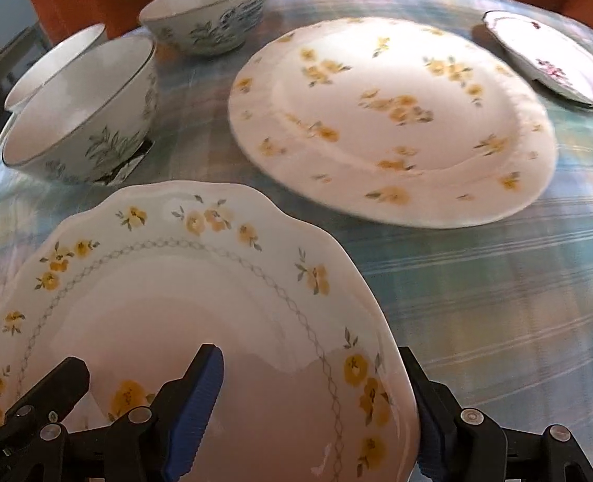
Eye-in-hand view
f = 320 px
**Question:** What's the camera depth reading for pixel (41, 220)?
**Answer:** 19.3 cm

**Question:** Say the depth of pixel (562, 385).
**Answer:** 10.9 cm

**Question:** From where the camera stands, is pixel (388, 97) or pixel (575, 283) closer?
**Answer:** pixel (575, 283)

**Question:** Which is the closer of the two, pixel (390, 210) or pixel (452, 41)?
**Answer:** pixel (390, 210)

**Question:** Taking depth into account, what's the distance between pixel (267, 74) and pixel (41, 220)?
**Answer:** 19.9 cm

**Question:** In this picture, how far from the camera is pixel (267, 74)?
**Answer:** 18.4 cm

